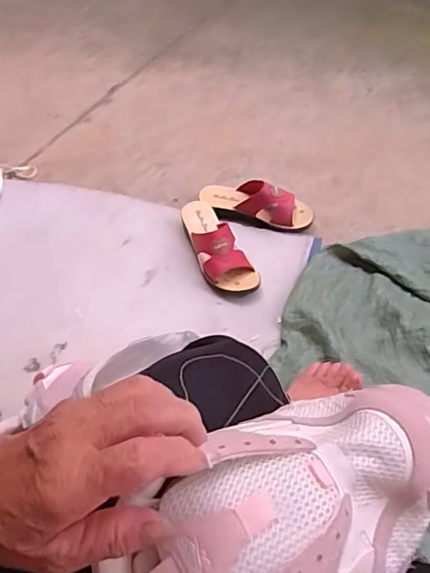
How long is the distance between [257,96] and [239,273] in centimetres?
60.7

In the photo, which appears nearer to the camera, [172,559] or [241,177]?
[172,559]

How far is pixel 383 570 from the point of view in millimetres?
325

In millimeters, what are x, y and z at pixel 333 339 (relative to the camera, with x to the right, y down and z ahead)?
(194, 84, 873)

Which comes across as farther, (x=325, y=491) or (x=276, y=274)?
(x=276, y=274)

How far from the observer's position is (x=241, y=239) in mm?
1032

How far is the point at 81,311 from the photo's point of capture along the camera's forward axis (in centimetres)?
94.6

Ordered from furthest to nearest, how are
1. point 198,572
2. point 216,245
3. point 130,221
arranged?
point 130,221 → point 216,245 → point 198,572

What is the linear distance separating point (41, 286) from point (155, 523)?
2.539 feet

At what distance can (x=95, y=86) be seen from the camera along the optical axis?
1397 mm

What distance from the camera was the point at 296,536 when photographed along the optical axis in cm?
29.3

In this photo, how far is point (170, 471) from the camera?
0.821 ft

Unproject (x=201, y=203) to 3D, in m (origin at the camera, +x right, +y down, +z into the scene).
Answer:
(-0.026, -0.165, 1.034)

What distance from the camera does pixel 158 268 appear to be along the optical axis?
1.004 m

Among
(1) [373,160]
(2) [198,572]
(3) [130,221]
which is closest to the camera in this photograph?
(2) [198,572]

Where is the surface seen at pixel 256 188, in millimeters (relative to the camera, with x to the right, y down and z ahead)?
(83, -195, 1036)

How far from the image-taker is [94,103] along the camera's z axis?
1.321 metres

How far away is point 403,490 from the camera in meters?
0.326

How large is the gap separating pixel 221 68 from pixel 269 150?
357mm

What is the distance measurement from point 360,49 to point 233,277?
88.5 centimetres

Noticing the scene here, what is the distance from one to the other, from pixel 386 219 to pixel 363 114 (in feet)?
1.237

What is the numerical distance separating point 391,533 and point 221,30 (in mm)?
1489

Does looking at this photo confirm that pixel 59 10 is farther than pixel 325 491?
Yes
